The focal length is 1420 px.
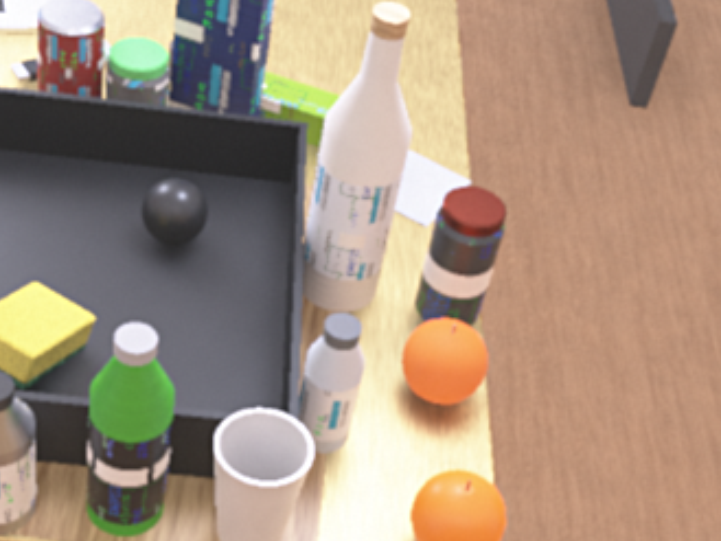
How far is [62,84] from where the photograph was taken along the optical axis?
142.0cm

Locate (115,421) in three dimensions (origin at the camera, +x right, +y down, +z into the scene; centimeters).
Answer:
(-17.6, 10.8, 100.9)

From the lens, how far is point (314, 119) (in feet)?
4.874

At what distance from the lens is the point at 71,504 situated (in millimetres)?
1112

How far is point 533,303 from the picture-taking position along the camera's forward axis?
2.428 metres

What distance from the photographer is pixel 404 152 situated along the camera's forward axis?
1.222m

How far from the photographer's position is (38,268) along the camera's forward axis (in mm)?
1300

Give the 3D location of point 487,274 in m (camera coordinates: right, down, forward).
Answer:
(0.115, 0.004, 1.290)

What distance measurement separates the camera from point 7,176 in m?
1.389

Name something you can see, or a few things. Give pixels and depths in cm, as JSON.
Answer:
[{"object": "bottle", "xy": [130, 436], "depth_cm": 101.8}, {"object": "sponge", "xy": [27, 334], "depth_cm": 115.6}, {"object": "cup", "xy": [261, 458], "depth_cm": 110.6}, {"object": "box", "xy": [222, 33], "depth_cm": 140.9}]

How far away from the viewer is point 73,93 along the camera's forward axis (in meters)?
1.428
